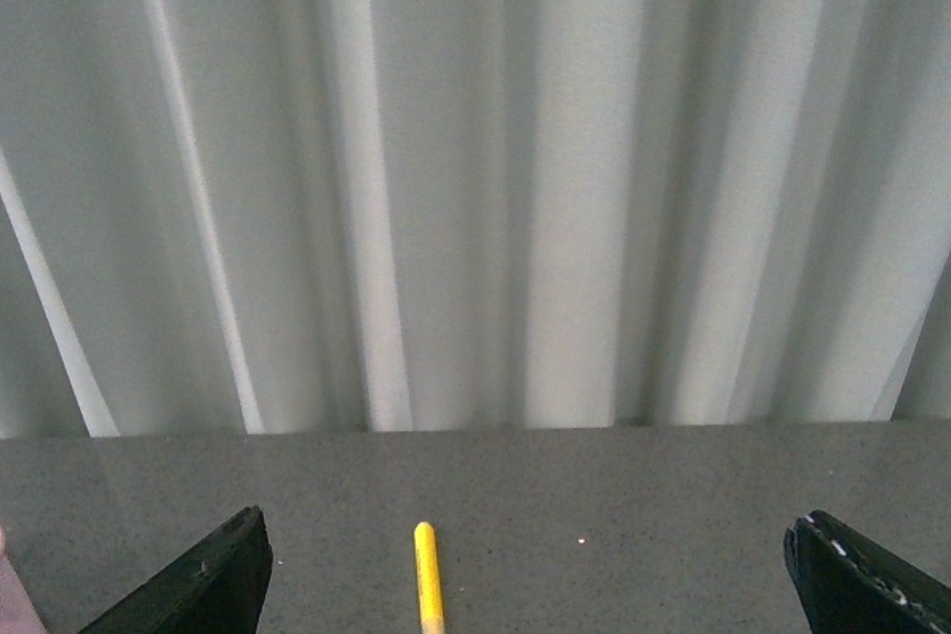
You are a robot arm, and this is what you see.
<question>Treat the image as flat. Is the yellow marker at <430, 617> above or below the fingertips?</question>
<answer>below</answer>
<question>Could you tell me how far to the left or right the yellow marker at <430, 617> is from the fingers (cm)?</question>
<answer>left 3.4</answer>
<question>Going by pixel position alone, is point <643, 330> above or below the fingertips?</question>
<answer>above</answer>
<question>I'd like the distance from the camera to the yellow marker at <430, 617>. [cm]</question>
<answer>43.9</answer>
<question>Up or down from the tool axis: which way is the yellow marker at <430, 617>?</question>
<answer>down</answer>
